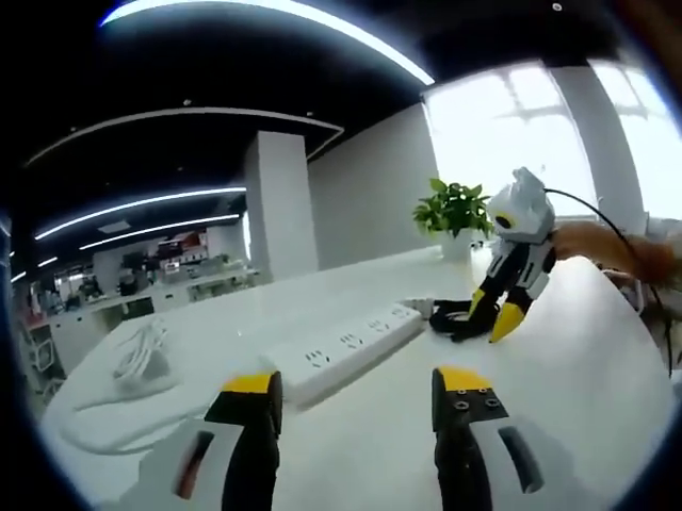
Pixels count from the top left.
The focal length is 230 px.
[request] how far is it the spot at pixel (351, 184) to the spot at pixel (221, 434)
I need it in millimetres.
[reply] about 3407 mm
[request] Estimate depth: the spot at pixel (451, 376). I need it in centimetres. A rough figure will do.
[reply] about 9 cm
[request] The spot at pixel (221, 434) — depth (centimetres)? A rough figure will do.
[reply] about 5 cm
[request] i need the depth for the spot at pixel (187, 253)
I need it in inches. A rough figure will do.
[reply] about 147 in
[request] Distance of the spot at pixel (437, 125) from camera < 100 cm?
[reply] no
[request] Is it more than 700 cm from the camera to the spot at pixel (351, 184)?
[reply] no
